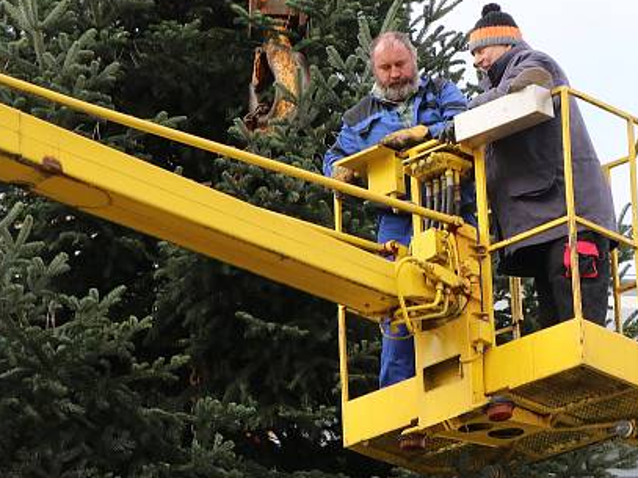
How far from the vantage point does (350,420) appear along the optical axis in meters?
11.1

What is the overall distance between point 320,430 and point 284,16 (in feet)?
7.48

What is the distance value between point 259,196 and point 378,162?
2.99ft

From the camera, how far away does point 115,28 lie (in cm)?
1285

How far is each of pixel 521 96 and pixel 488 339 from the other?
3.38 ft

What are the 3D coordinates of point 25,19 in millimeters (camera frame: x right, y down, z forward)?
(-1357, -1016, 11805)

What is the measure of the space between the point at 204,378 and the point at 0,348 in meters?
1.60

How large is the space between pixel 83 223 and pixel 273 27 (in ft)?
4.87

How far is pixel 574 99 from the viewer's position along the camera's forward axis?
11.1 meters

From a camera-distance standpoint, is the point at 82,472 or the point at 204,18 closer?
the point at 82,472

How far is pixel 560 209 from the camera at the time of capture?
35.8 ft

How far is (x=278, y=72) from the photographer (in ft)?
42.3

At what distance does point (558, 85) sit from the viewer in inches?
431

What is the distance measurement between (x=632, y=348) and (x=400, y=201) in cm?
117

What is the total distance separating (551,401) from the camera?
1069cm

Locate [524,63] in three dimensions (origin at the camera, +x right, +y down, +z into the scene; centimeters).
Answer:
(89, -76, 1098)

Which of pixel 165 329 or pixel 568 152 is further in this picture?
pixel 165 329

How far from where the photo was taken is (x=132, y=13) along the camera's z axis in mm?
12949

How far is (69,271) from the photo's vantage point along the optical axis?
41.2ft

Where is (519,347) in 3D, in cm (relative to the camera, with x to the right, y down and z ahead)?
(84, 45, 1059)

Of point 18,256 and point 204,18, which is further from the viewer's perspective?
point 204,18
